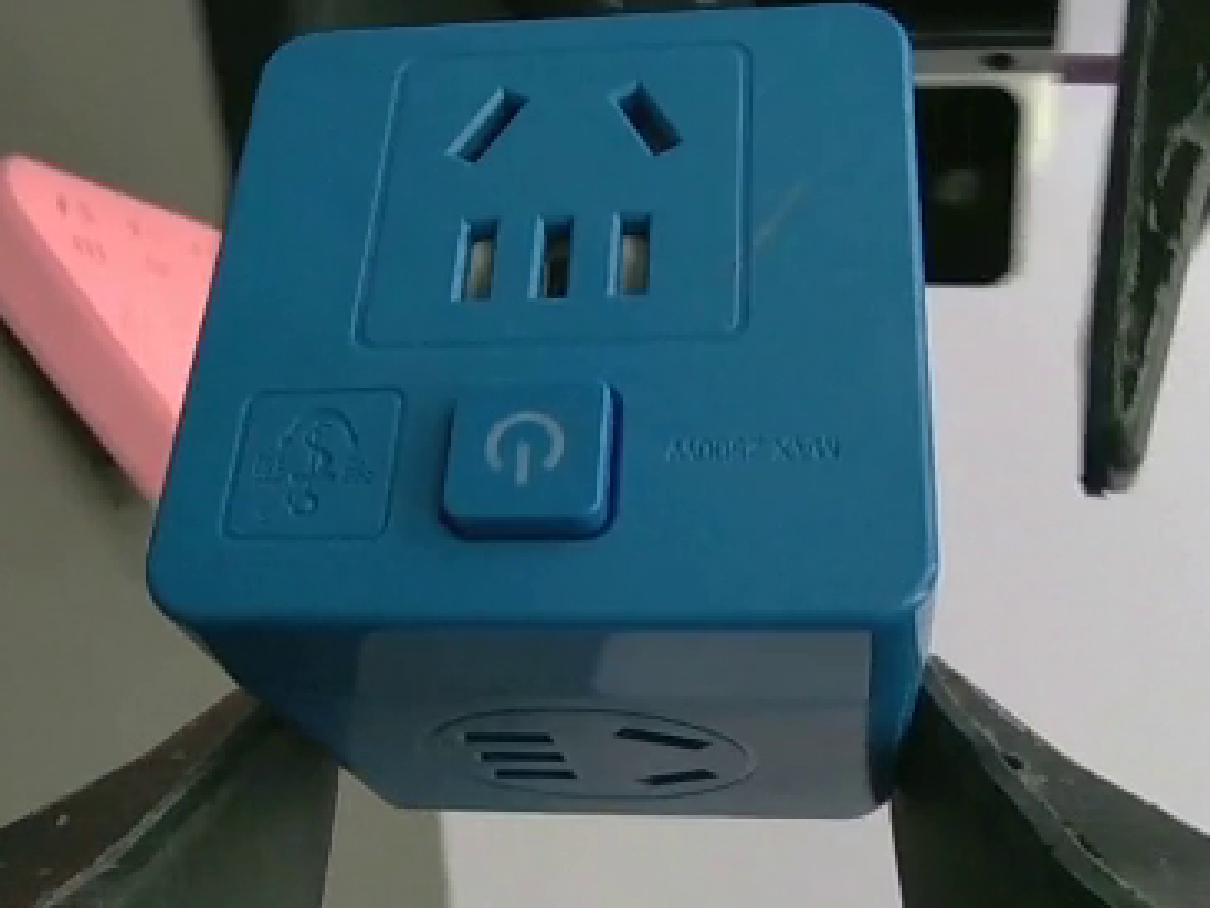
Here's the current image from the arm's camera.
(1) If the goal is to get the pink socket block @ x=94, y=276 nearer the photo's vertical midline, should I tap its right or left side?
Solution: left
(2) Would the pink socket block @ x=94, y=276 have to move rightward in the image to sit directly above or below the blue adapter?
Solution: yes
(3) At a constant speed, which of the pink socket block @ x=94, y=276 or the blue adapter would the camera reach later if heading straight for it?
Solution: the pink socket block
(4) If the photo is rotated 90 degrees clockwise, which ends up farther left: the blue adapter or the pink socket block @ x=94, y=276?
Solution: the blue adapter
